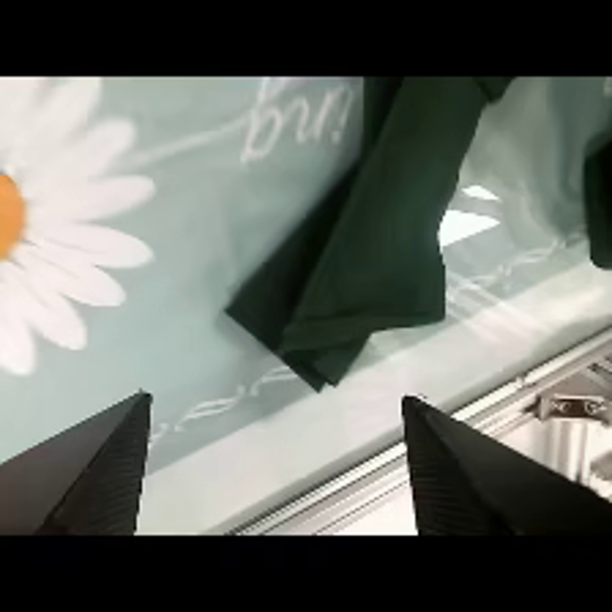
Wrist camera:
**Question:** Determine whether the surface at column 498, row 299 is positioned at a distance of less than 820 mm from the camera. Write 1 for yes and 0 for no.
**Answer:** 1

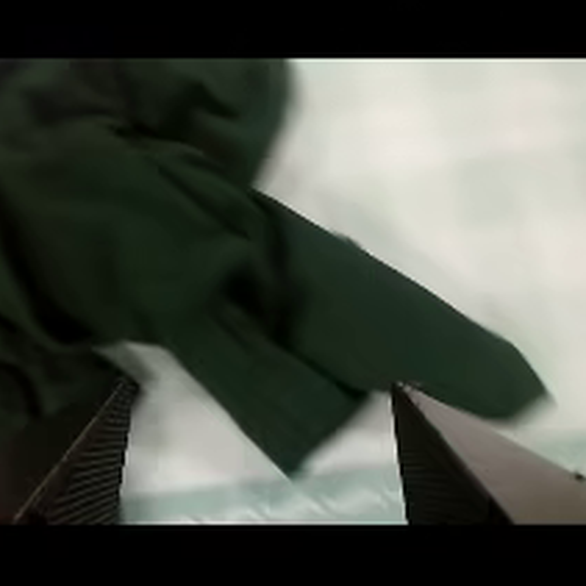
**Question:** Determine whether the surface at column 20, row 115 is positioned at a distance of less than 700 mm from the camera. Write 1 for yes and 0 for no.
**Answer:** 1

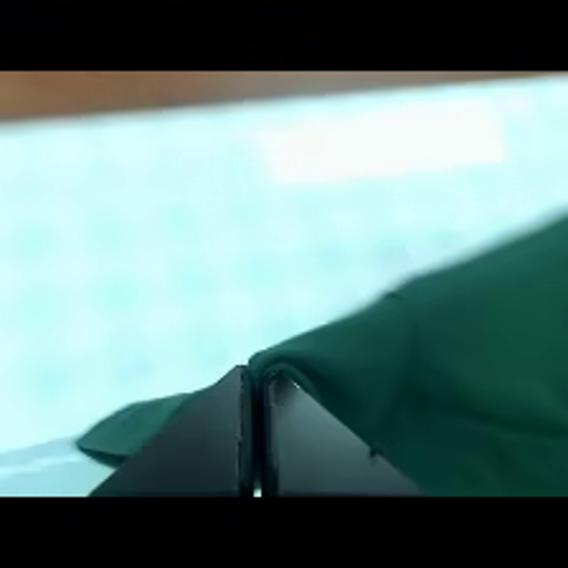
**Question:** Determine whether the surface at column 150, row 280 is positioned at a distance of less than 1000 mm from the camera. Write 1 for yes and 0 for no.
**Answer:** 1

